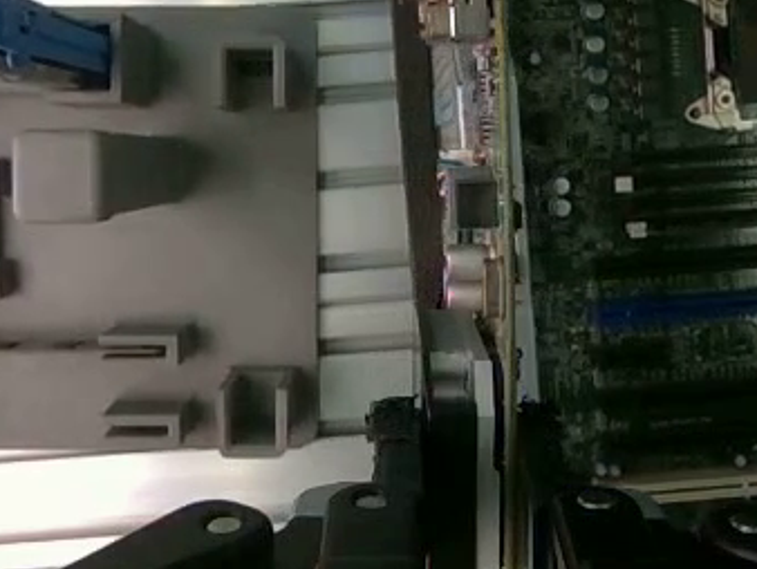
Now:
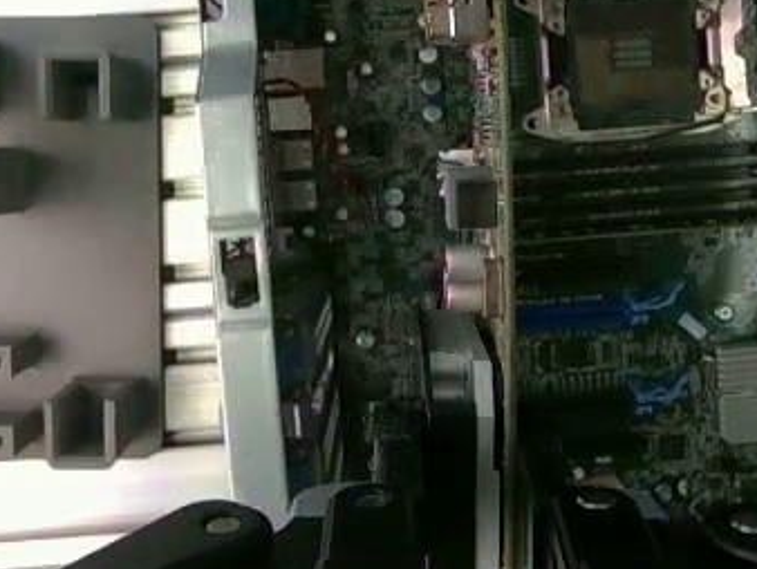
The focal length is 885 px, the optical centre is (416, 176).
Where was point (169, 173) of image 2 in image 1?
[324, 163]
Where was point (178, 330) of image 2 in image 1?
[331, 320]
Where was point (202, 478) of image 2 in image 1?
[356, 467]
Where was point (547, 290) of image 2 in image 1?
[706, 279]
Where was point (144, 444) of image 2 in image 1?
[302, 434]
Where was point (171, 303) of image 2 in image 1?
[326, 293]
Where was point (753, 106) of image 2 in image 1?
out of view
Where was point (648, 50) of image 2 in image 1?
out of view
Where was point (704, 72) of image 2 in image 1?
out of view
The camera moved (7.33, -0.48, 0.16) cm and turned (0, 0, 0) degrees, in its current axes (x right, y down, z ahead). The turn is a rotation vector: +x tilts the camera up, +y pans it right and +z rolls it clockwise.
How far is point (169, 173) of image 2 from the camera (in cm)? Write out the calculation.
In image 1: (324, 163)
Lens distortion: small
Corrected for the turn = (324, 163) rotated by (0, 0, 0) degrees = (324, 163)
Disparity in x = 324 - 169 = 155 px
Pixels from centre = 324 - 416 = -92 px
Depth = (focal length · move right - pixels from centre · move ahead) / disparity = (885 · 7.33 - (-92) · 0.16) / 155 = (6487.05 - (-14.72)) / 155 = 6501.77 / 155 = 41.9 cm
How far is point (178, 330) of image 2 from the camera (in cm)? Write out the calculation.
In image 1: (331, 320)
Lens distortion: small
Corrected for the turn = (331, 320) rotated by (0, 0, 0) degrees = (331, 320)
Disparity in x = 331 - 178 = 153 px
Pixels from centre = 331 - 416 = -85 px
Depth = (focal length · move right - pixels from centre · move ahead) / disparity = (885 · 7.33 - (-85) · 0.16) / 153 = (6487.05 - (-13.6)) / 153 = 6500.65 / 153 = 42.5 cm
